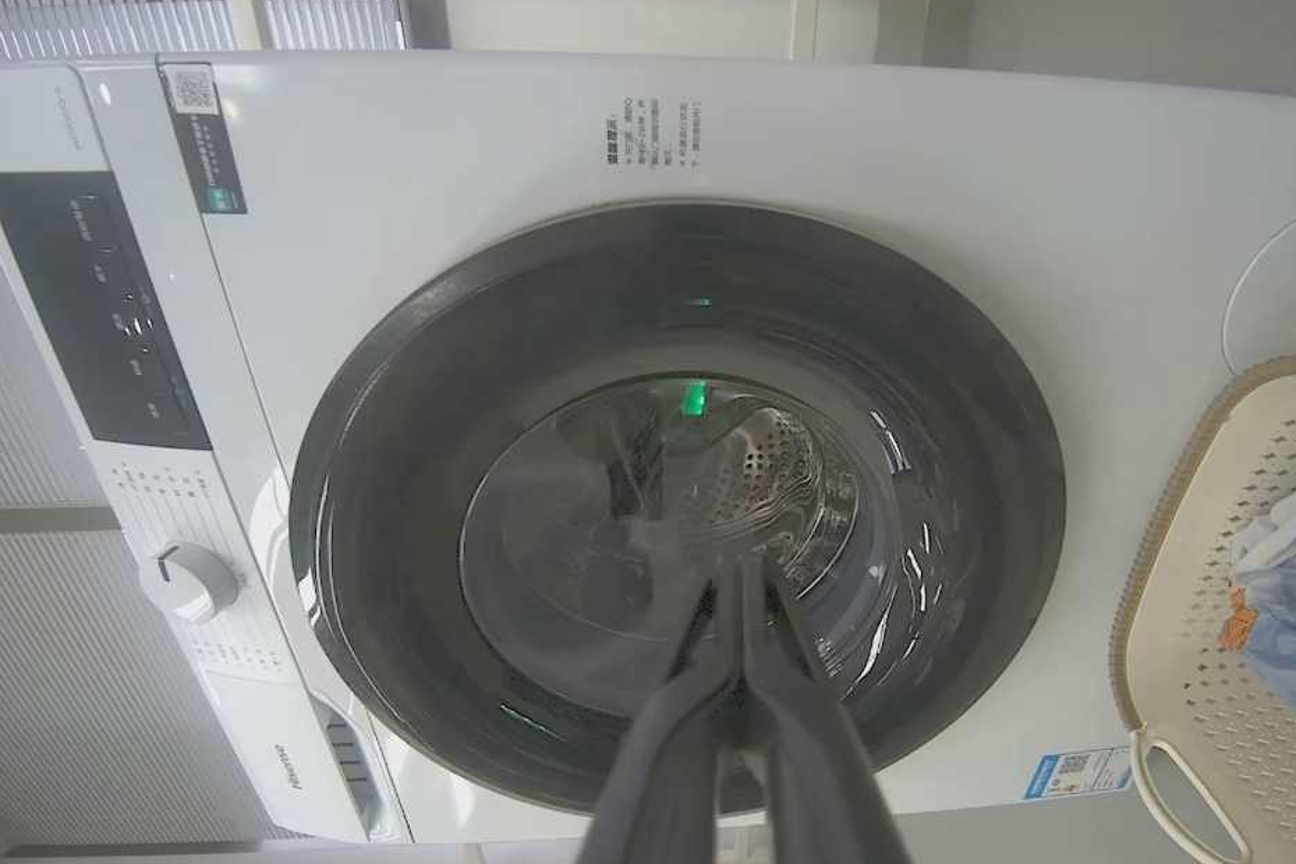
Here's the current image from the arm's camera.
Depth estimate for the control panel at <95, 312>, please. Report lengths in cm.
36.0 cm
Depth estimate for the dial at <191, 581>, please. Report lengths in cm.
43.3 cm
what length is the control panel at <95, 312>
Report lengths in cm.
14.9 cm
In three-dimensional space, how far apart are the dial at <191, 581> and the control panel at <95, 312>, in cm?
16.9 cm
